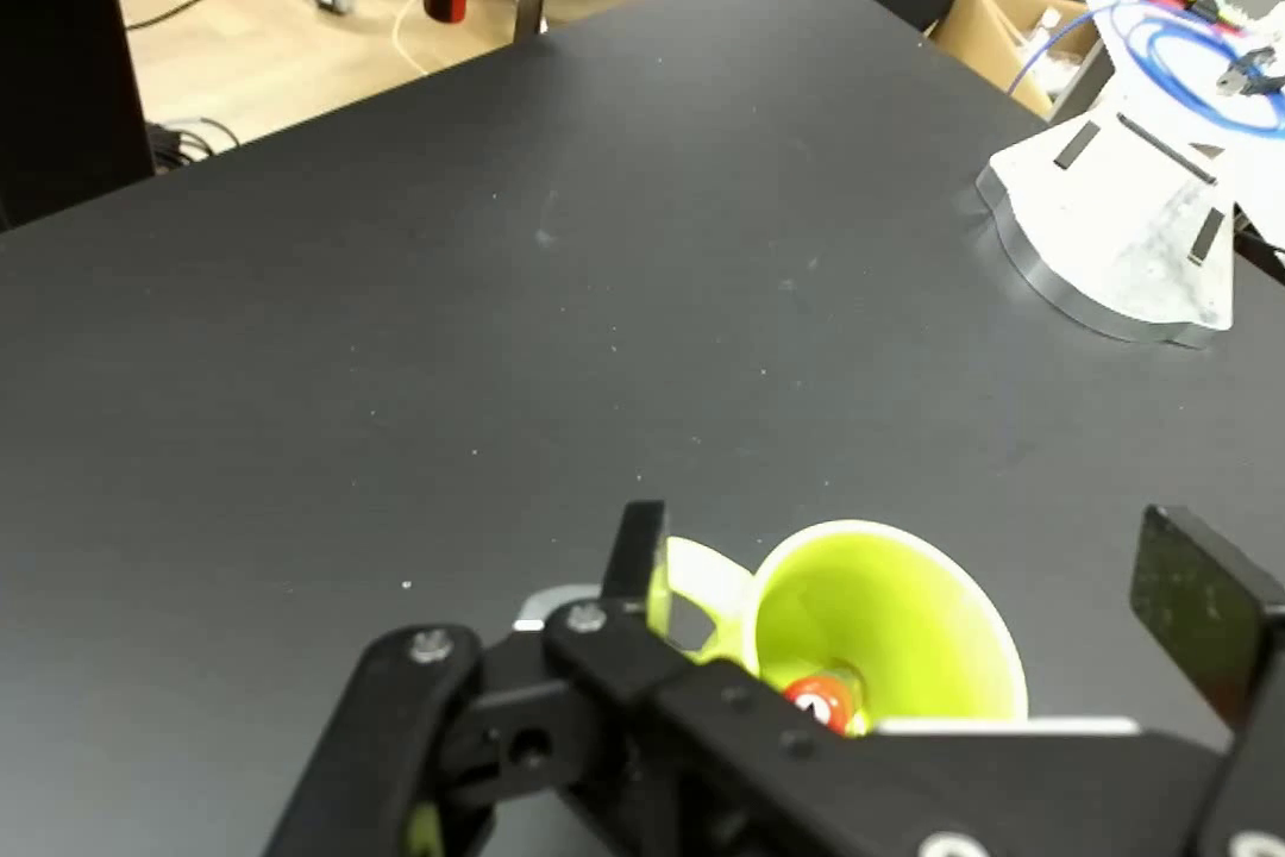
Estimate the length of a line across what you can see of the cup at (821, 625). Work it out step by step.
Actual span ≈ 8.4 cm
Opposite edges: (713, 632), (998, 615)
Apparent span = sqrt((998 - 713)^2 + (632 - 615)^2) = 286 px
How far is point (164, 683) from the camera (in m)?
0.263
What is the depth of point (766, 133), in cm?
54.3
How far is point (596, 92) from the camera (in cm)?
50.9
